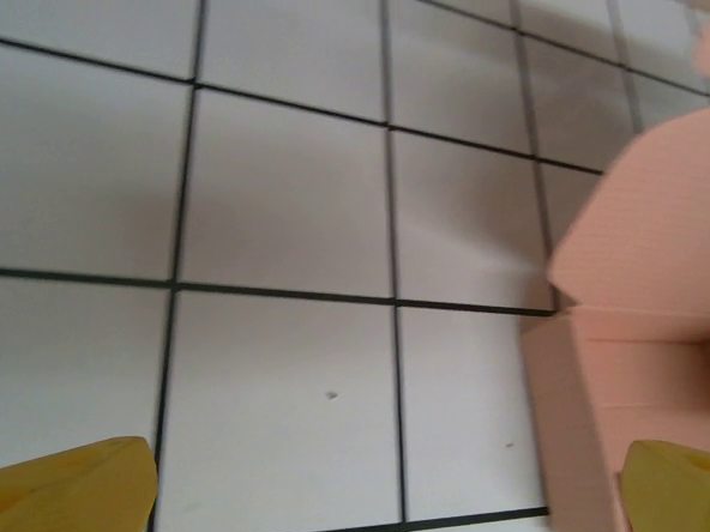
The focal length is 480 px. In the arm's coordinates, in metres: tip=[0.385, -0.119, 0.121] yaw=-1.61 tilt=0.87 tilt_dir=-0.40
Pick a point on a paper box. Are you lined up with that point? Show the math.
Paper box: at (656, 356)
Spot straight below the gripper: (278, 459)
Error right in the image ≈ 0.224 m
Error up in the image ≈ 0.060 m
Image right, in the arm's axes = (cos(yaw), sin(yaw)) = (cos(-1.61), sin(-1.61)) = (-0.039, -0.999)
Image up, in the arm's axes = (-sin(yaw), cos(yaw)) = (0.999, -0.039)
Move = error right × image right + error up × image up = 0.224 × (-0.039, -0.999) + 0.060 × (0.999, -0.039) = (0.051, -0.226) m
Target = tip + move = (0.385, -0.119) + (0.051, -0.226) = (0.436, -0.345) m
Distance to move = √(0.051² + (-0.226)²) = 0.232 m
Lined up (within 0.02 m)? 0.232 ≥ 0.02, so no
